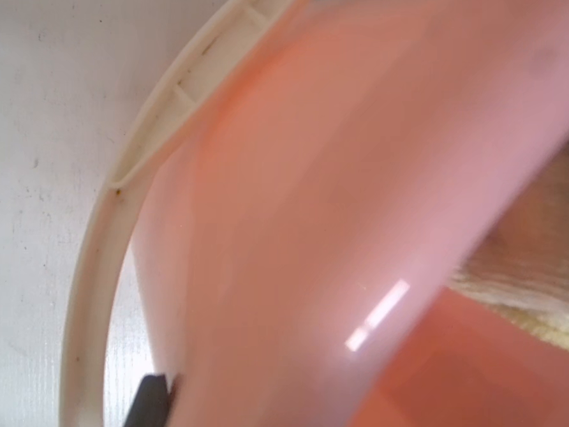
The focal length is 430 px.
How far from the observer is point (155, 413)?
8.1 centimetres

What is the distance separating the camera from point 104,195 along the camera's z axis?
0.429 ft

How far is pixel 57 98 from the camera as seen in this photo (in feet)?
0.77

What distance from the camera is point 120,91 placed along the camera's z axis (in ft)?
0.81

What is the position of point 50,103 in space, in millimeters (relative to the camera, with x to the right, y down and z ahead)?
(-142, -62, 232)

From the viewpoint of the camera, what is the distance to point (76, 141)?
0.24m

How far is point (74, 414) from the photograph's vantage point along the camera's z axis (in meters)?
0.14

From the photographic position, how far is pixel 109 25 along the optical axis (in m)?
0.24

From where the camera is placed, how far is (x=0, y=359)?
9.56 inches

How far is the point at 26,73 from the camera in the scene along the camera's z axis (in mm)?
224
